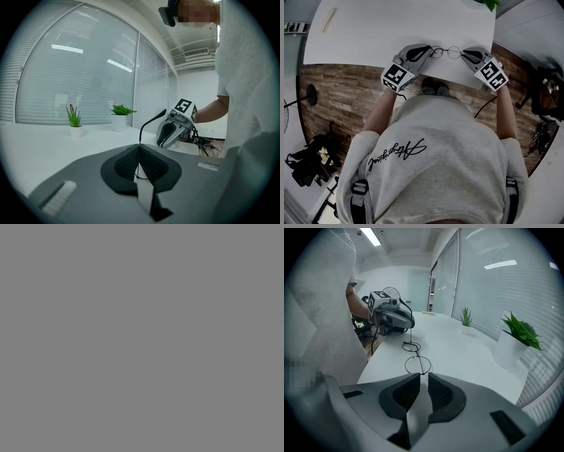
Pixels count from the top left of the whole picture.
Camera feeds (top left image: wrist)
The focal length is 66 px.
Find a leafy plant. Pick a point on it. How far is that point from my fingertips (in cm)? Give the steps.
Where the fingertips would meet: at (144, 142), depth ≈ 11.0 cm
Leafy plant: at (121, 110), depth ≈ 34.5 cm
Ahead = object depth - fingertip depth = 34.5 - 11.0 = 23.5 cm
Right of the fingertips ≈ -10.8 cm
Down from the fingertips ≈ -5.9 cm
Distance = √(ahead² + right² + down²) = √(23.5² + (-10.8)² + (-5.9)²) = 26.5 cm
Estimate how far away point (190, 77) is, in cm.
206.7
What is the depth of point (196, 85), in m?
1.928
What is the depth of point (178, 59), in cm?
208.2
